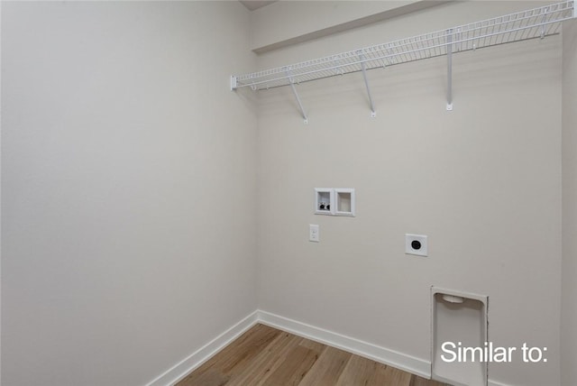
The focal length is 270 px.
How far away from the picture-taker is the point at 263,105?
2209mm

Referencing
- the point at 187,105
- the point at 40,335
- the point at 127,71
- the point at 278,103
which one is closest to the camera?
the point at 40,335

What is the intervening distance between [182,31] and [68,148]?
0.96m

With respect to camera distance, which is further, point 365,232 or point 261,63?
point 261,63

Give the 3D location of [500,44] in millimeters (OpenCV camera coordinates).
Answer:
(1119, -782, 1416)

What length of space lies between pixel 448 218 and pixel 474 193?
193 millimetres

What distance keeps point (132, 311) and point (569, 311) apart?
2088 mm

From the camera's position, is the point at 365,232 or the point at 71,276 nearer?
the point at 71,276

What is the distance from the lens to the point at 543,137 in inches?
52.9

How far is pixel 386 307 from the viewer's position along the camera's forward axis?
69.0 inches

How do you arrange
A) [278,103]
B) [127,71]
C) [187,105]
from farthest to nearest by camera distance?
[278,103] > [187,105] > [127,71]

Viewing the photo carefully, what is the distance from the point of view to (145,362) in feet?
4.75

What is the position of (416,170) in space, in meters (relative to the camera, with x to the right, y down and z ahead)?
(0.78, -0.13, 1.64)

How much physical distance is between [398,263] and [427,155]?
2.27 feet

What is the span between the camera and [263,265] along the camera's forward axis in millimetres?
2234

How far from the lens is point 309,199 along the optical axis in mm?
2006

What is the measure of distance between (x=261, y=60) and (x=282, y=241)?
58.4 inches

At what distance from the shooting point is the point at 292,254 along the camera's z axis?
209 centimetres

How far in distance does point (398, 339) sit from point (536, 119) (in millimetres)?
1466

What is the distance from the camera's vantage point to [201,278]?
1757 mm

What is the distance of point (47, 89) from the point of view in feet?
3.49

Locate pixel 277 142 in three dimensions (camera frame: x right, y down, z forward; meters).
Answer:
(-0.09, -0.40, 2.15)

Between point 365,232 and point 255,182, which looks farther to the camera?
point 255,182
